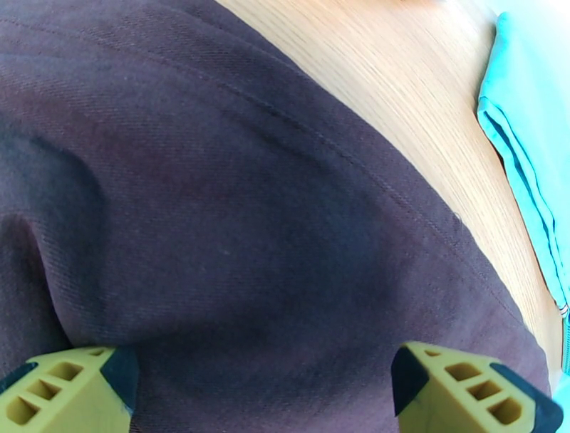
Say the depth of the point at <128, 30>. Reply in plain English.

The distance from the camera to the point at <128, 30> is 9.9 centimeters.

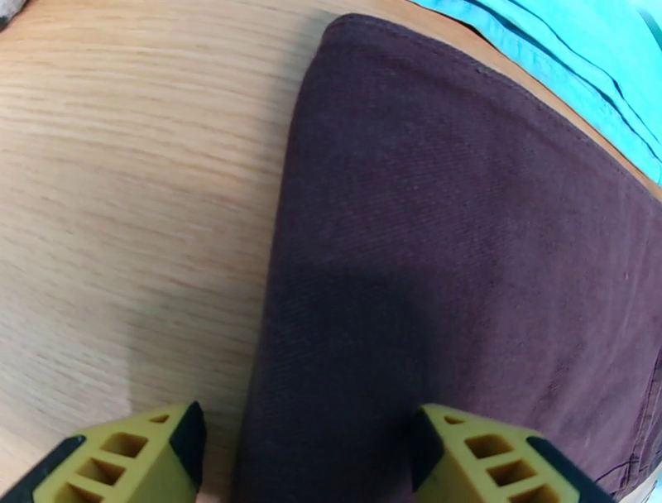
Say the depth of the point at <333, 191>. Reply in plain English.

The distance from the camera to the point at <333, 191> is 8.9 centimeters.

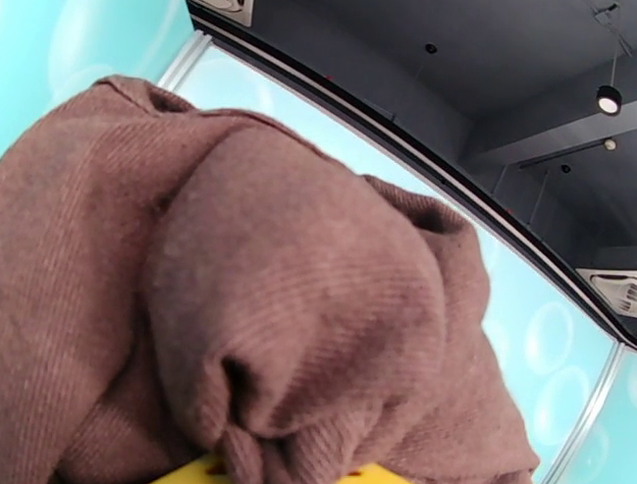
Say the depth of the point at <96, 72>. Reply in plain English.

The distance from the camera to the point at <96, 72> is 46.4 centimeters.

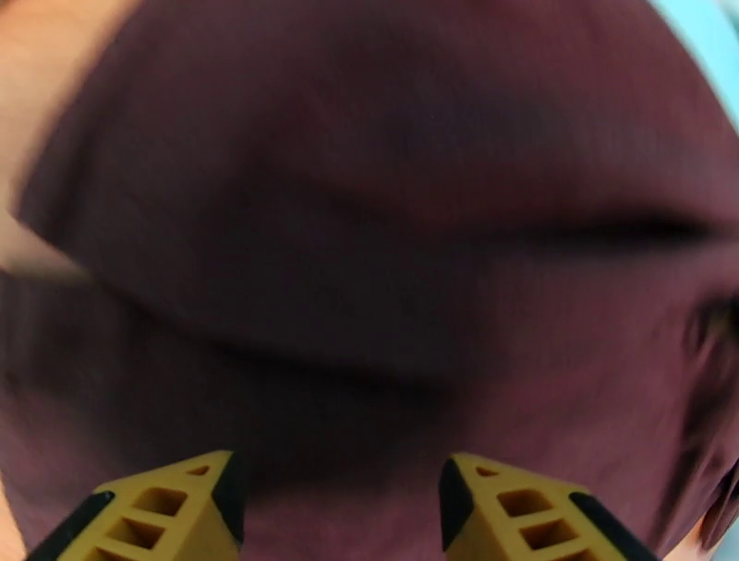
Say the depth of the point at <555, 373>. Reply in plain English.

The distance from the camera to the point at <555, 373> is 11.7 centimeters.

